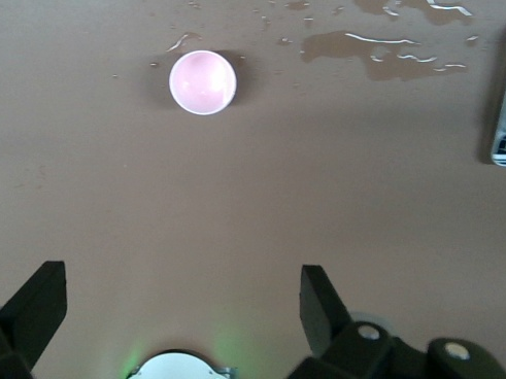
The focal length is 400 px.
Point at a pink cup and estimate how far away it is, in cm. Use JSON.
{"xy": [203, 81], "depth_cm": 51.1}
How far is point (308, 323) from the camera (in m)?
0.139
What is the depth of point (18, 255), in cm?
65.2
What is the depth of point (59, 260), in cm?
65.2
